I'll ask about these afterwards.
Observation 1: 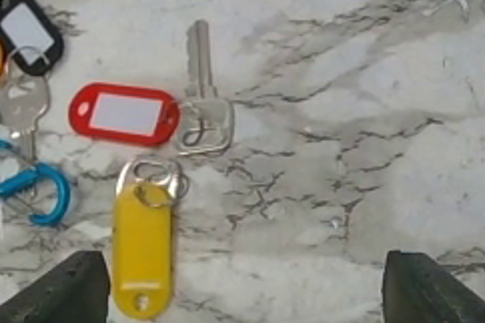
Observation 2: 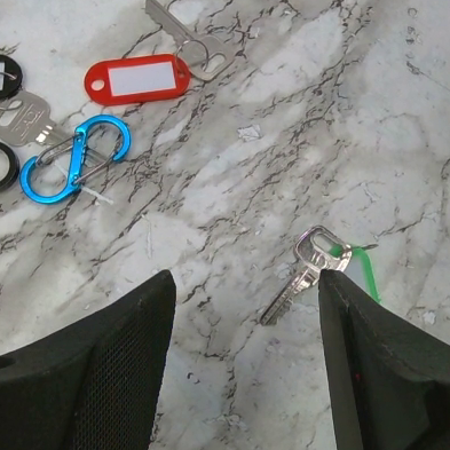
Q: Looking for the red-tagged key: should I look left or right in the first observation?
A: left
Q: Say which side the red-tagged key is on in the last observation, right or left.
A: left
